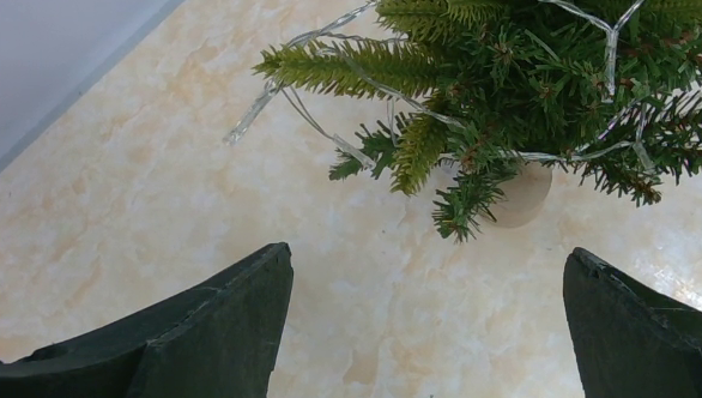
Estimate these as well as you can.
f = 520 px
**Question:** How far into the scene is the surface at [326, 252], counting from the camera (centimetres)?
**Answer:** 51.9

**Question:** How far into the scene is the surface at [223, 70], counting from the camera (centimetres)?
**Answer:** 61.9

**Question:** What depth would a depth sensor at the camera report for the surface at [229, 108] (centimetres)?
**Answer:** 60.0

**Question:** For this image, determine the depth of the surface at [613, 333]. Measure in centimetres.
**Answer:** 10.2

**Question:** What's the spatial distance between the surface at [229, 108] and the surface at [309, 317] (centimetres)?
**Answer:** 25.3

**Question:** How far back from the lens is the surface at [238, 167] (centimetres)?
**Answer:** 57.3

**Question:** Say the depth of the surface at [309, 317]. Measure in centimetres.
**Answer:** 50.3

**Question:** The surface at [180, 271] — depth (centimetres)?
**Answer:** 54.9

